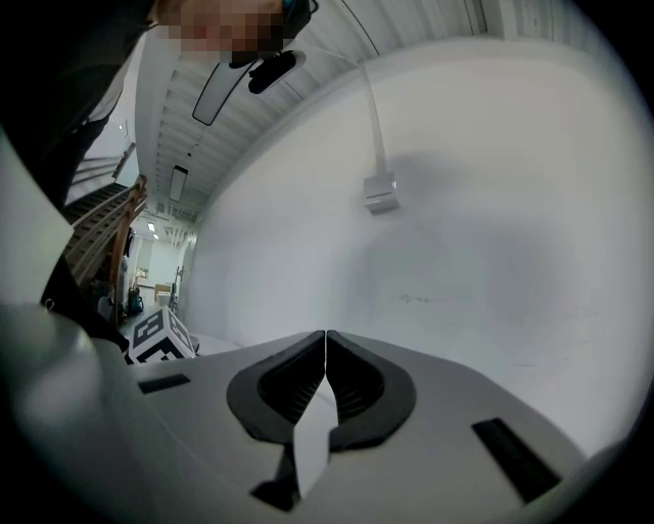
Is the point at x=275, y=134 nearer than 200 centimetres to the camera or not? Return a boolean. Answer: true
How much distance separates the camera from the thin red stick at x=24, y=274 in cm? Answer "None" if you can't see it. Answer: None
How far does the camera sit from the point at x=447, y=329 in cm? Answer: 25.7
